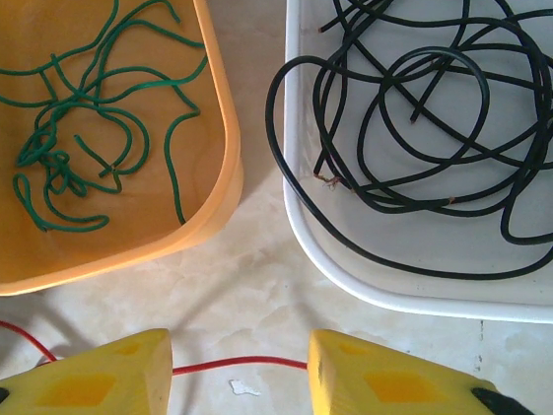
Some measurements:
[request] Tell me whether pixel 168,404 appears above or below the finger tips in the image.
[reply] below
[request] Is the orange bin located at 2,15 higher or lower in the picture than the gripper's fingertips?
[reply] higher
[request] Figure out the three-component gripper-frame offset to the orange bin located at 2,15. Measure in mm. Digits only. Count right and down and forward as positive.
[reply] (-171, -74, +242)
